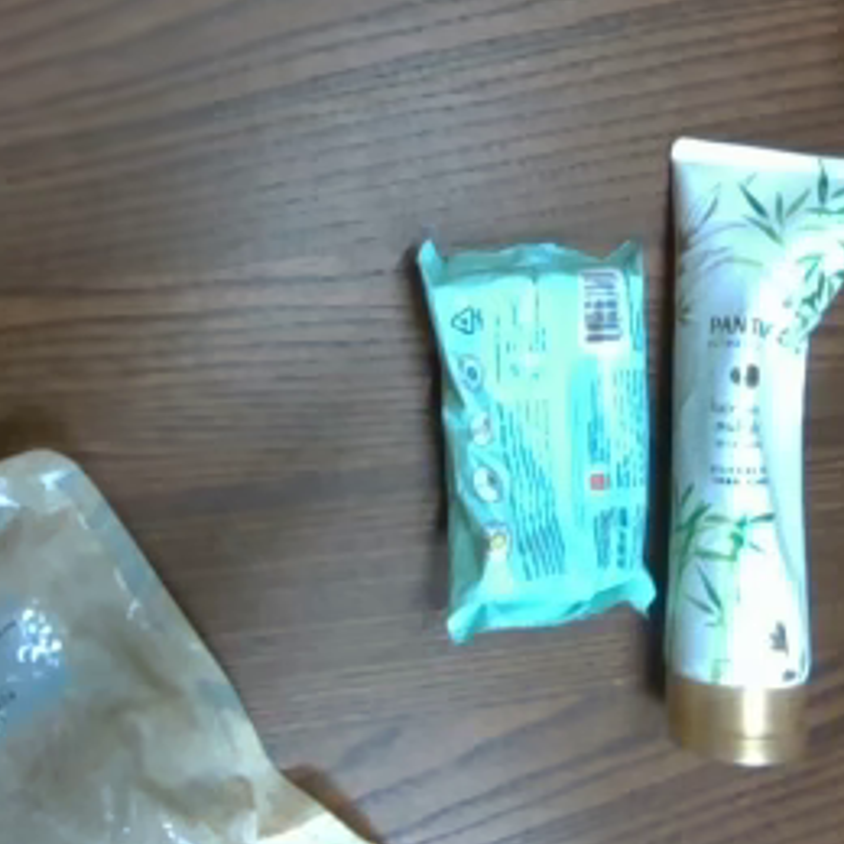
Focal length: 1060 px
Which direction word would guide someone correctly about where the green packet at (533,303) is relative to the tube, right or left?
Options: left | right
left
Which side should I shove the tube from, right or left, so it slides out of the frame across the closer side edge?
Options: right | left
left
